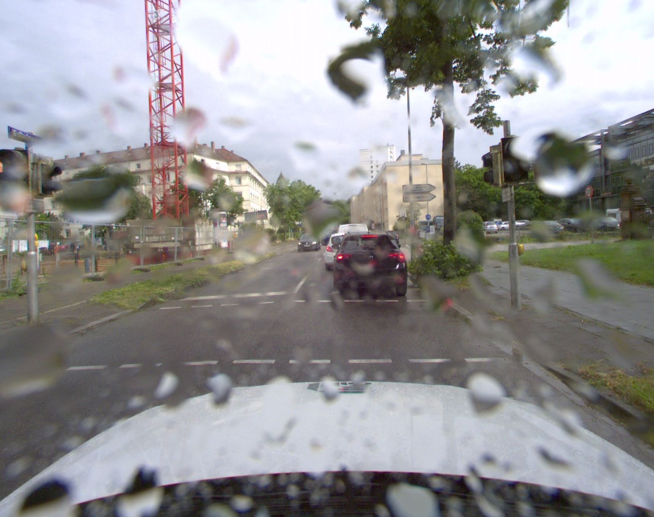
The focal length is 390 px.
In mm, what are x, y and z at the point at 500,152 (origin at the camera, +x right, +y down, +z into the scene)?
(2982, -1798, 6575)

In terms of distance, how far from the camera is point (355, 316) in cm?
901

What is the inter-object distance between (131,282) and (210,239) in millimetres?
19231

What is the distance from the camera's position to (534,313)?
653 cm

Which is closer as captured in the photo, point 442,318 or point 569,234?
point 442,318

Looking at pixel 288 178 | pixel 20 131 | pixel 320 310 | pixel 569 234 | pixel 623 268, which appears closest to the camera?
pixel 20 131

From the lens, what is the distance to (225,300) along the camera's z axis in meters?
9.44

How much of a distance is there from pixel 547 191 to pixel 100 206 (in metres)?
75.9

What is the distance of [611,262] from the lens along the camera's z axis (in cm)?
1107

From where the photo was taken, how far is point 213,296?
10.5 meters

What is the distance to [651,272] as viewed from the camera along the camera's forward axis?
884 cm

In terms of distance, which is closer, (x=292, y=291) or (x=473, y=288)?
(x=473, y=288)

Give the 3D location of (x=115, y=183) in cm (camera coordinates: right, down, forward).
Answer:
(-2349, -836, 4365)

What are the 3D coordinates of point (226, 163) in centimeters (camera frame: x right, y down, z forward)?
(-2006, -1893, 7786)

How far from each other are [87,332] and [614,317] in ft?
27.3

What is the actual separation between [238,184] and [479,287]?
73713mm

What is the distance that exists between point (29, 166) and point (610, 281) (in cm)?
1189

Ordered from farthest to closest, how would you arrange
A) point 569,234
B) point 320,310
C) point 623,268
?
1. point 569,234
2. point 623,268
3. point 320,310

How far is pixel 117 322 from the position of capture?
26.0ft

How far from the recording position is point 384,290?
9.08 m

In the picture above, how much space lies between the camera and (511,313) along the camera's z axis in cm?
670

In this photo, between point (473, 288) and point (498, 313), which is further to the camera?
point (473, 288)

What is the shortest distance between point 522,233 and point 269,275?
100 ft
